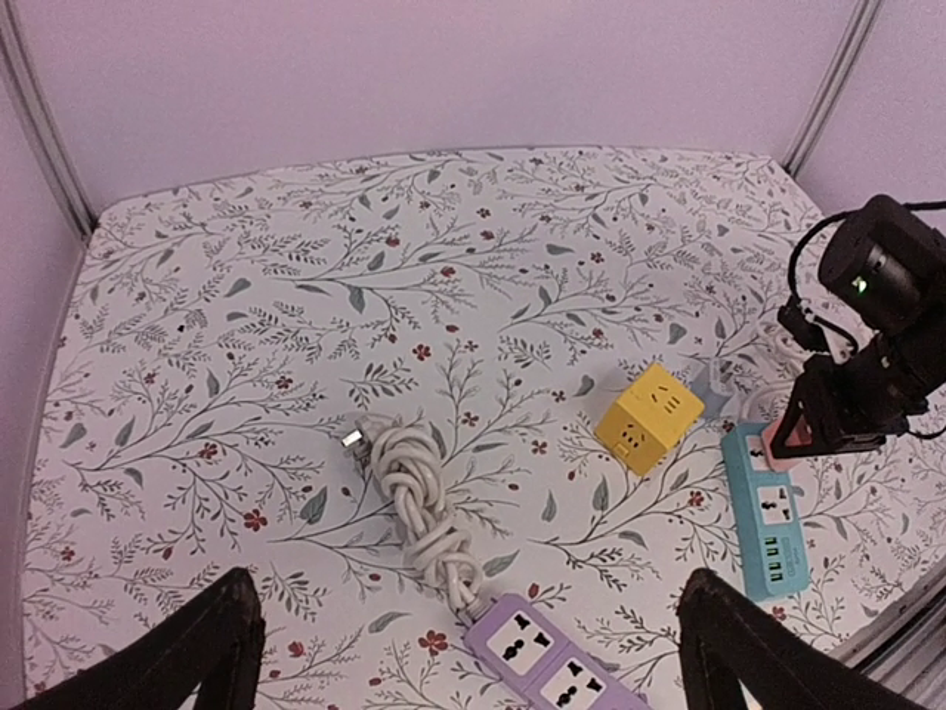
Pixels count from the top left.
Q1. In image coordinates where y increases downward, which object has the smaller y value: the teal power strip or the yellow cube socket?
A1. the yellow cube socket

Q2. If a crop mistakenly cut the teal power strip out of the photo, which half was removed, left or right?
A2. right

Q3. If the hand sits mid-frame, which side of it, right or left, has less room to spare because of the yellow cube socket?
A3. right

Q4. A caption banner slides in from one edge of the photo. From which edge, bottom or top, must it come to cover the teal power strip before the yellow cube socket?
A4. bottom

